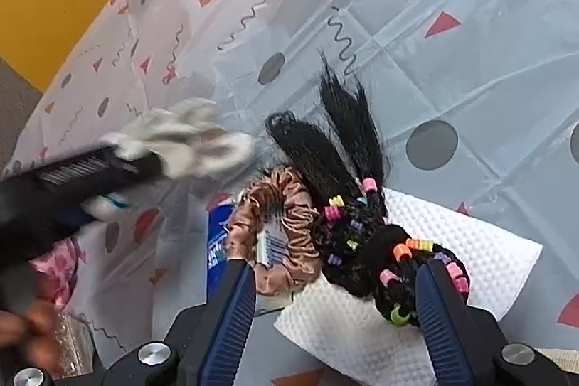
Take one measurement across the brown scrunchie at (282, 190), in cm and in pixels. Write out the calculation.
Real size: about 6.2 cm
Edges: (247, 186), (301, 287)
Size in the image = sqrt((301 - 247)^2 + (287 - 186)^2) = 115 px
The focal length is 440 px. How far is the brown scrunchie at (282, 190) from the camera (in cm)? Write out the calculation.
Distance = focal length * real size / size in the image = 440 * 6.2 / 115 = 23.7 cm
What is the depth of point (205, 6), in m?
0.426
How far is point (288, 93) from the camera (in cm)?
32.5
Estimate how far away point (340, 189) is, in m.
0.223
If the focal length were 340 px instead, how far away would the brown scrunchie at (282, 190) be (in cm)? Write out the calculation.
Distance = focal length * real size / size in the image = 340 * 6.2 / 115 = 18.3 cm
